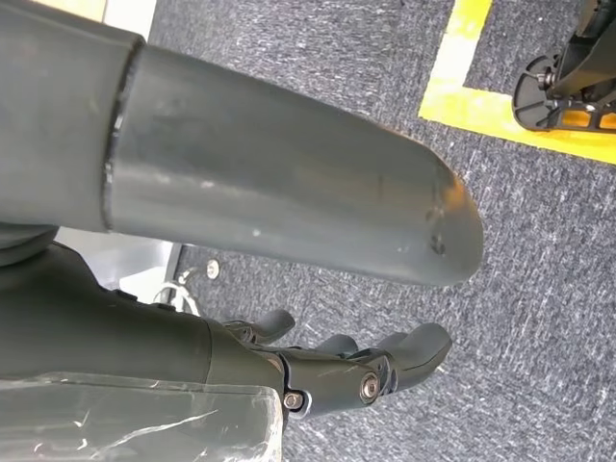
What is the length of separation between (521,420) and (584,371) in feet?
0.431

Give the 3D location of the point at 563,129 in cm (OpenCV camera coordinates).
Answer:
(37.5, -14.9, 58.0)

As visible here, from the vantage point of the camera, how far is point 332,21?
94.8cm

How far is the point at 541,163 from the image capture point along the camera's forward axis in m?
0.628

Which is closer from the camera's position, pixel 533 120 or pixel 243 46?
pixel 533 120

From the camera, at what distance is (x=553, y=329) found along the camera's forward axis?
0.606m

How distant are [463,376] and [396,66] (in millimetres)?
606

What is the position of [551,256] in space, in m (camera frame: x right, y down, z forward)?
(0.376, 0.039, 0.613)

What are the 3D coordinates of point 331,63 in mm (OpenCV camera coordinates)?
(56, -383, 946)

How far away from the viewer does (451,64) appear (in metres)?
0.742

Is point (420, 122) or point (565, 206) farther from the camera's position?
point (420, 122)

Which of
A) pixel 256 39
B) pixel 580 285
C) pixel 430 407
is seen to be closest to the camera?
pixel 580 285

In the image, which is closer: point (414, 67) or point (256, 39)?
point (414, 67)

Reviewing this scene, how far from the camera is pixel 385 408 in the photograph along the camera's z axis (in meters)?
0.816

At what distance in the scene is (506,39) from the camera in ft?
2.207

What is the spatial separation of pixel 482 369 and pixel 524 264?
0.635 feet

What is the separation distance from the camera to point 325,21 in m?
0.964

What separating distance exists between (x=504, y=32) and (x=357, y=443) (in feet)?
2.752

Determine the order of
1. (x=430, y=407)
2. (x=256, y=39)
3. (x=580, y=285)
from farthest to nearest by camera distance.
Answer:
1. (x=256, y=39)
2. (x=430, y=407)
3. (x=580, y=285)

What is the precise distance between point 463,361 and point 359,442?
1.029 ft

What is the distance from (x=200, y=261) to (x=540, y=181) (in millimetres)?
967

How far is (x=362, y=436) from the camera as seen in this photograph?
2.810 feet

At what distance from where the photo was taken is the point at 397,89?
821mm
